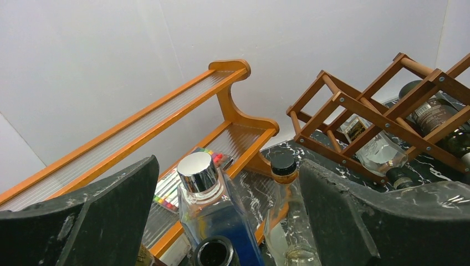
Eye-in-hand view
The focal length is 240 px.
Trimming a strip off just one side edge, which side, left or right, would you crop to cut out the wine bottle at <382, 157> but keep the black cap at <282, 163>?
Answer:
right
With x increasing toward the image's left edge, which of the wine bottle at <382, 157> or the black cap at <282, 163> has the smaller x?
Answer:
the wine bottle
